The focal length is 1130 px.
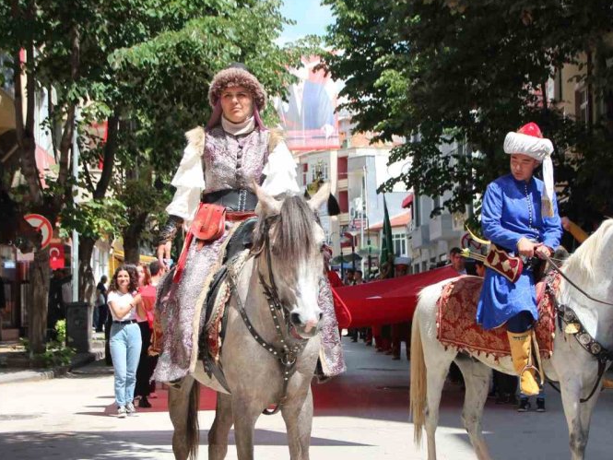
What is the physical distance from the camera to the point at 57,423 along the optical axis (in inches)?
539

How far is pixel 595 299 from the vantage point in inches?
313

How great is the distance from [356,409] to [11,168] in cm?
2068

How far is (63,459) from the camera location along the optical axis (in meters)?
10.5

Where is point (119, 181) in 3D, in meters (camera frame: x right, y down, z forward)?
(-6.71, -1.75, 40.30)

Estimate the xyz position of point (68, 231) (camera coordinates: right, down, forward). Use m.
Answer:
(-5.30, 0.04, 25.07)

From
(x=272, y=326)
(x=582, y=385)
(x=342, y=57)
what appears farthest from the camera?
(x=342, y=57)

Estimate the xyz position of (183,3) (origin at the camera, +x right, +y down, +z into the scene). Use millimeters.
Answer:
(-2282, -4221, 20874)

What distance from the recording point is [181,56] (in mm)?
20489

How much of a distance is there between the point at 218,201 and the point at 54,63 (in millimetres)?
16199

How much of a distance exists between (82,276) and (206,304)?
21.3 meters

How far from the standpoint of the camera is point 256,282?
6333 mm

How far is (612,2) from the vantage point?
18.6 meters

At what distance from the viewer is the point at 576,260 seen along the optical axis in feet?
26.7

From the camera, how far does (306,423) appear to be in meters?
6.25

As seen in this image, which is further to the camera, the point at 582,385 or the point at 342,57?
the point at 342,57

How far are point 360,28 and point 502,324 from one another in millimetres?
28277

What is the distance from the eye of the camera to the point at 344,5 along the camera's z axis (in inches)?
1389

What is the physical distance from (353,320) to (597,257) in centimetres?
821

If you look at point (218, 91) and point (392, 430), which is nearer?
point (218, 91)

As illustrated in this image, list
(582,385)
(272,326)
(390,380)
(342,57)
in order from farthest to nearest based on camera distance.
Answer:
(342,57)
(390,380)
(582,385)
(272,326)

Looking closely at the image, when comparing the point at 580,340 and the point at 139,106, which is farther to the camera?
the point at 139,106

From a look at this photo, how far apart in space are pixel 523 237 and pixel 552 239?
1.25 feet
